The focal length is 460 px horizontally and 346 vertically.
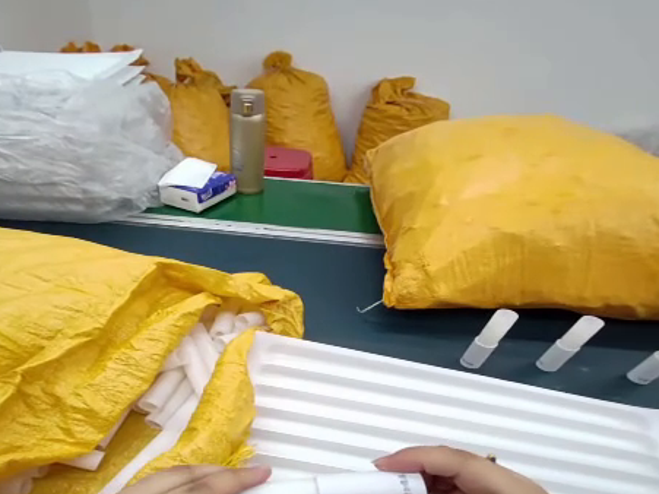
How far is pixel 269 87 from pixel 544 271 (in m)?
1.896

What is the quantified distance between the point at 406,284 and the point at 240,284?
218mm

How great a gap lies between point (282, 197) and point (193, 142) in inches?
45.12

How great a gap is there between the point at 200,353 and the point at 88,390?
118mm

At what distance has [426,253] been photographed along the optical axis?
1.917 ft

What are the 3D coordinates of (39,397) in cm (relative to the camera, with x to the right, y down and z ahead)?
(-24.0, 16.0, 33.0)

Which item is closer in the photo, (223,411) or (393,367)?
(223,411)

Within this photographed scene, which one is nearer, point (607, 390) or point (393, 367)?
point (393, 367)

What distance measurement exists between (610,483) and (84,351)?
0.507 m

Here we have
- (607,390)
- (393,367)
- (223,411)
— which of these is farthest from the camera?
(607,390)

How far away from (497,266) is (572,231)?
0.092 metres

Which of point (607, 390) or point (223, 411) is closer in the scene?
point (223, 411)

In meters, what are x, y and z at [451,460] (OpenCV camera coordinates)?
(0.059, 0.132, 0.199)

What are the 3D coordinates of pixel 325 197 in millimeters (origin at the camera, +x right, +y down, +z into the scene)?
(-13, -129, 1049)

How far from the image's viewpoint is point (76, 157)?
0.669 meters

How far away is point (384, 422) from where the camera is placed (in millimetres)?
417

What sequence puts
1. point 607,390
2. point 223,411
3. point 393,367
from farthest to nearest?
point 607,390 → point 393,367 → point 223,411

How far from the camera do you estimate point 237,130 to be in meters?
0.861

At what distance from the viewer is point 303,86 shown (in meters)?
2.219

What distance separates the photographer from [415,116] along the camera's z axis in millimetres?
2216

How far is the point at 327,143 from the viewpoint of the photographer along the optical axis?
7.640 feet

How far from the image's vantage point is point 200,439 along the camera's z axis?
29.5 cm

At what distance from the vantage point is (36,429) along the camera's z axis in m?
0.317
